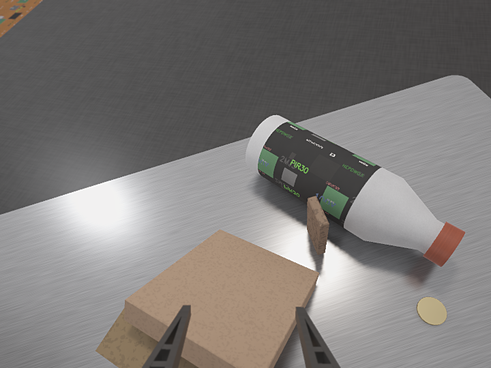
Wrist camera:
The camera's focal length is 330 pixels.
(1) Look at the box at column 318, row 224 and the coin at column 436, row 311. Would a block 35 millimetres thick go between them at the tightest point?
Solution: Yep
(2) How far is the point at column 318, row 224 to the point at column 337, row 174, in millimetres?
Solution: 44 millimetres
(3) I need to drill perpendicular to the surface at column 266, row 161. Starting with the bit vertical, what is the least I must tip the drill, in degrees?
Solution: 58 degrees
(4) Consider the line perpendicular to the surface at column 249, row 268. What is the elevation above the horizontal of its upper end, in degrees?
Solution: 53 degrees
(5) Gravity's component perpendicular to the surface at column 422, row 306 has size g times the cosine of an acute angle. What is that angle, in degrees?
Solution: 0 degrees
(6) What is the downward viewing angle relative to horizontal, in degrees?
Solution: 55 degrees
